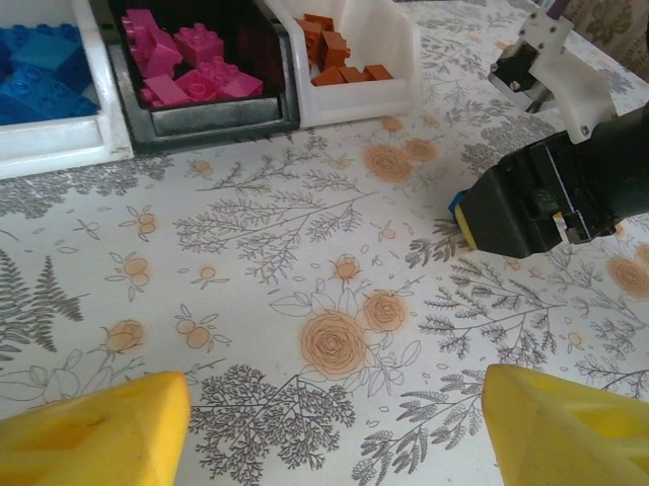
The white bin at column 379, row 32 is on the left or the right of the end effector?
right
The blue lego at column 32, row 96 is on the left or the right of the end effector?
left
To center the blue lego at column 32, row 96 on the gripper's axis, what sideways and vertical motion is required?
left: 19.5 centimetres and up: 4.7 centimetres
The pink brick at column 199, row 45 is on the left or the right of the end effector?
left
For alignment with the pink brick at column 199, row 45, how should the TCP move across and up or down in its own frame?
left: 11.7 centimetres and up: 7.9 centimetres
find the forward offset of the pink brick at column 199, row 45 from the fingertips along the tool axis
31.8 centimetres
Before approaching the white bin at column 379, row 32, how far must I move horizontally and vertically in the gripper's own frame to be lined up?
right: 4.5 centimetres and up: 8.9 centimetres
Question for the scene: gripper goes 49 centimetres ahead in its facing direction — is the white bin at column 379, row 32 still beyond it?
nope
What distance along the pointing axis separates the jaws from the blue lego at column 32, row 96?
20.2 centimetres
